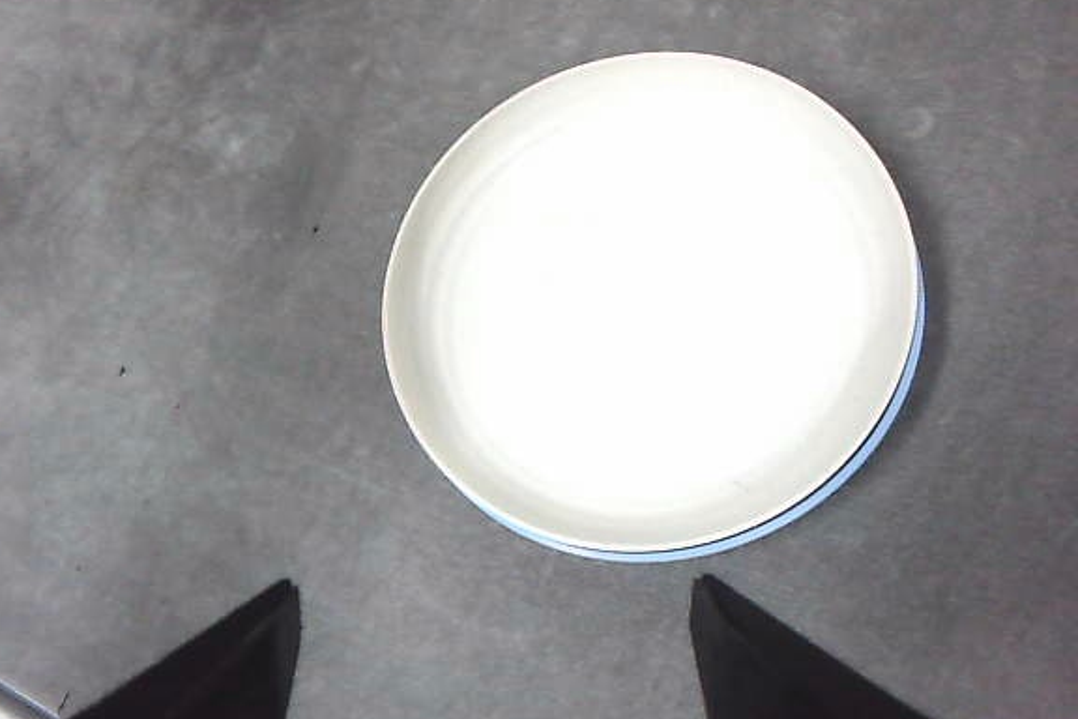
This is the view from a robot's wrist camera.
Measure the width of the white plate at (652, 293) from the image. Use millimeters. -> Approximately 208 millimeters
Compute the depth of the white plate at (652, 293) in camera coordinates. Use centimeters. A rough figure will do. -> Approximately 35 centimeters
